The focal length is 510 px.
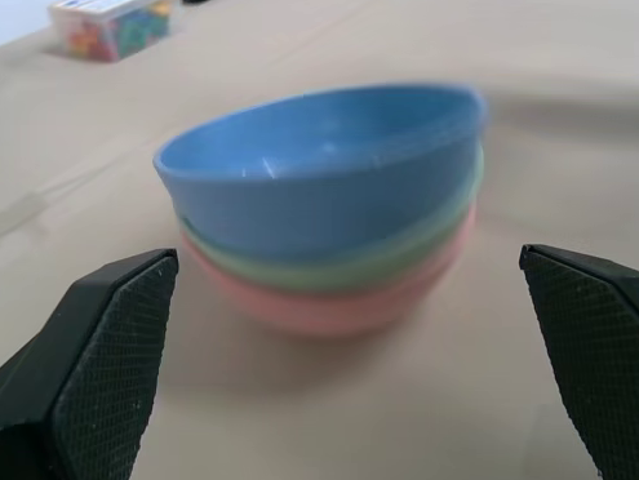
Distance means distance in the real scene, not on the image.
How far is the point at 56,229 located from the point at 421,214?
0.27 metres

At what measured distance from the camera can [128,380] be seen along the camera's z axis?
75mm

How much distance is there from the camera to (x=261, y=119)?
27.4 centimetres

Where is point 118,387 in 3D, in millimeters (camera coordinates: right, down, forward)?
(-29, 21, 71)

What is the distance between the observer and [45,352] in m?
0.06

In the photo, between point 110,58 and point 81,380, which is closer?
point 81,380

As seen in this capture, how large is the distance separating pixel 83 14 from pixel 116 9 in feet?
0.13

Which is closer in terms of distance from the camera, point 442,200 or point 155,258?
point 155,258

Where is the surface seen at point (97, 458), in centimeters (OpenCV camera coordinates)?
(-2.9, 2.8, 6.5)

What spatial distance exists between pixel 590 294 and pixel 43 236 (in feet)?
1.13

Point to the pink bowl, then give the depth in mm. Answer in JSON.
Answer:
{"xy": [331, 301], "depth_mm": 198}

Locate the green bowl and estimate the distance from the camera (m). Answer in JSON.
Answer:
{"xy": [407, 257], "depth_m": 0.192}

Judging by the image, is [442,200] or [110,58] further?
[110,58]

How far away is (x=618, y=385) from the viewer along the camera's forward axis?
7.4 cm

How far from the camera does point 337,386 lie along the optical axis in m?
0.23

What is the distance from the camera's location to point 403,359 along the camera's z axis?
23.4 cm

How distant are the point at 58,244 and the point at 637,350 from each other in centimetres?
33.6

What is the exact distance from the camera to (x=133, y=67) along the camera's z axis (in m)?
0.54

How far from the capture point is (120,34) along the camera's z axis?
1.848ft
